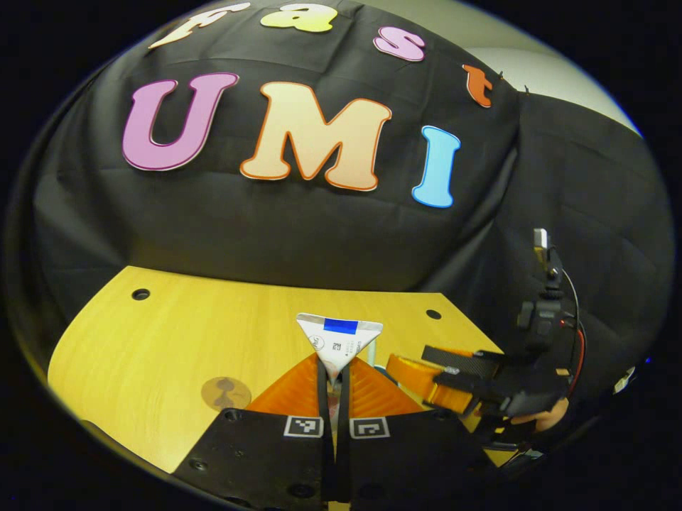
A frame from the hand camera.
For this image, determine the depth of the toothpaste located at (339, 343).
0.129 m
Is the surface at (296, 199) at a shallower depth than the surface at (418, 426)? (yes/no)
no
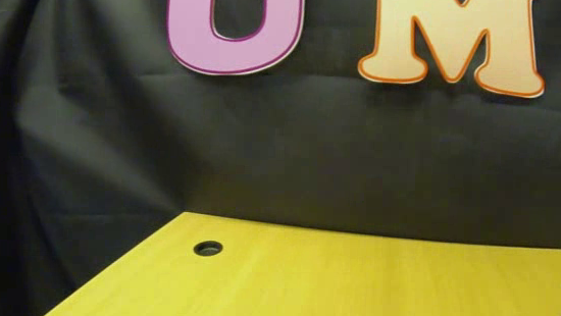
For this image, determine the depth of the surface at (363, 53).
0.533 m
